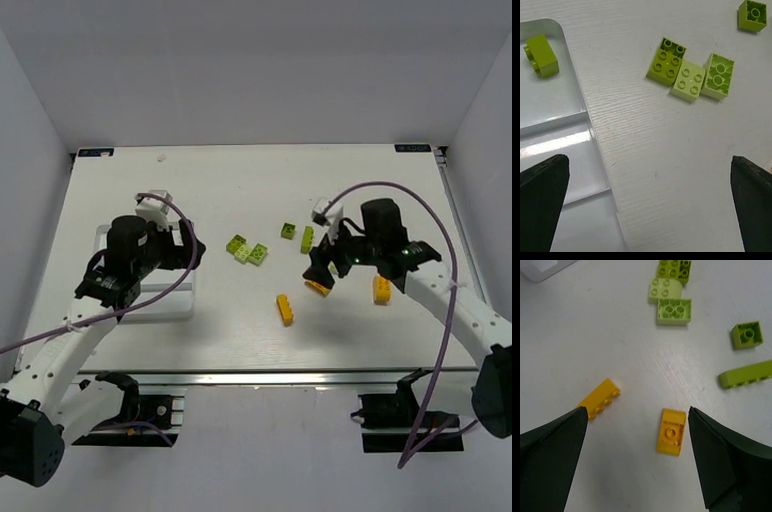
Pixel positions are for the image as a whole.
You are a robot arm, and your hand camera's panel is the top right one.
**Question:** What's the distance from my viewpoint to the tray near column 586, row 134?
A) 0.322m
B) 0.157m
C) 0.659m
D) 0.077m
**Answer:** A

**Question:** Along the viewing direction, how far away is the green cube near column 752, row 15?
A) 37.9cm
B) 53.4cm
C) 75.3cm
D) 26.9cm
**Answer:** A

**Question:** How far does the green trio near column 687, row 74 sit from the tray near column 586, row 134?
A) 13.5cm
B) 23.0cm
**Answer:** A

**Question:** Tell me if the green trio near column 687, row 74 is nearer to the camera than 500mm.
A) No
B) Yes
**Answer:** B

